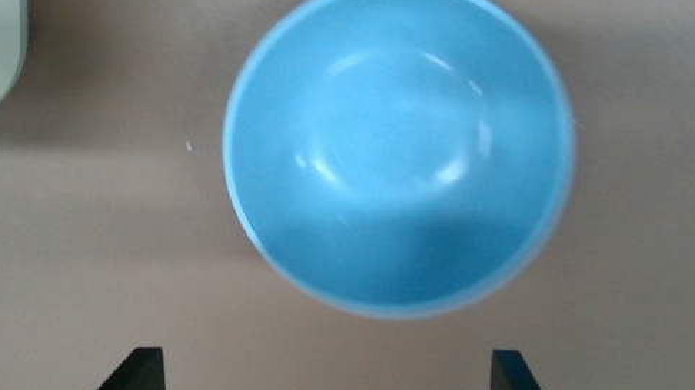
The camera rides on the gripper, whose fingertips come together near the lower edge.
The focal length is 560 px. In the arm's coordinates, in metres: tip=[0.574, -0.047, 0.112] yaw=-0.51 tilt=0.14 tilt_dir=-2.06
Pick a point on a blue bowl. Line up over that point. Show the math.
Blue bowl: pixel (401, 123)
Where the gripper would land: (338, 266)
Offset right in the image ≈ 0.030 m
Offset up in the image ≈ 0.061 m
Image right, in the arm's axes = (cos(yaw), sin(yaw)) = (cos(-0.51), sin(-0.51)) = (0.873, -0.488)
Image up, in the arm's axes = (-sin(yaw), cos(yaw)) = (0.488, 0.873)
Move = offset right × image right + offset up × image up = 0.030 × (0.873, -0.488) + 0.061 × (0.488, 0.873) = (0.056, 0.039) m
Goal = tip + move = (0.574, -0.047) + (0.056, 0.039) = (0.630, -0.008) m
Length of the move = √(0.056² + 0.039²) = 0.068 m
Lined up to begin with (within 0.02 m)? 0.068 ≥ 0.02, so no
